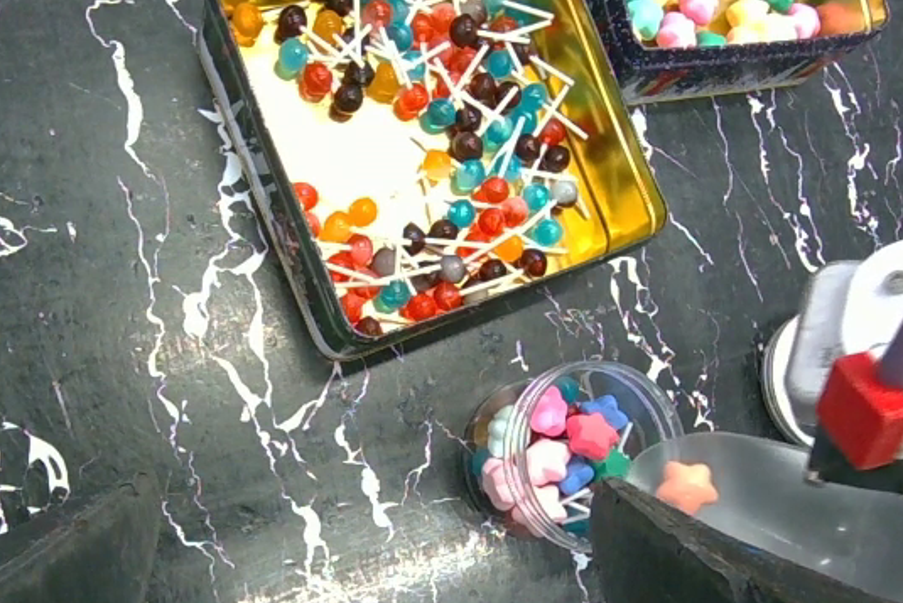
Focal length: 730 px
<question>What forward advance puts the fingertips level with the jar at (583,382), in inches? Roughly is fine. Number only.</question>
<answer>6</answer>
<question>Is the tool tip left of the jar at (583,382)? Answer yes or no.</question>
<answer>Yes</answer>
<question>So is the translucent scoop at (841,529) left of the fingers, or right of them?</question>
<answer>right</answer>
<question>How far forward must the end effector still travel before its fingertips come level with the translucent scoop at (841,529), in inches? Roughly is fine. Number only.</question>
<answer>2</answer>
